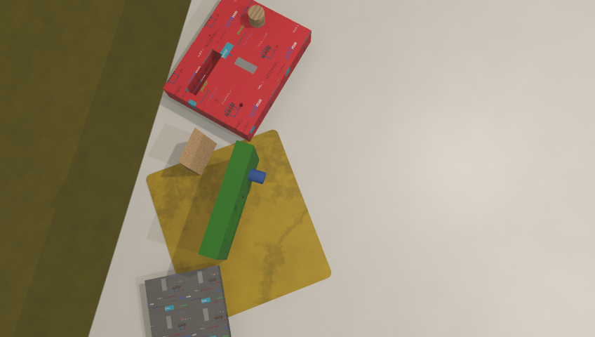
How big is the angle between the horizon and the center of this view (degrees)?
79
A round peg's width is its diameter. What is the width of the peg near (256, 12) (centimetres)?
3
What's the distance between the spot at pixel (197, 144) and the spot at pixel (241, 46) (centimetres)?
19
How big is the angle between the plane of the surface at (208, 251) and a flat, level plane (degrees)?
0
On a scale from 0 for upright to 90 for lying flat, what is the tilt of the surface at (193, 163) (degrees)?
24
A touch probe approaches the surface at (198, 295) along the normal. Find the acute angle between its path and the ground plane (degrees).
90
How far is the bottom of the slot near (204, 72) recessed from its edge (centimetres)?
3
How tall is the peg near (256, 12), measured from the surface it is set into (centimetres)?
3
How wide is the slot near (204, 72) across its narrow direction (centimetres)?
2
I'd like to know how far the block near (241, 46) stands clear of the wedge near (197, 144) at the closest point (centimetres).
3
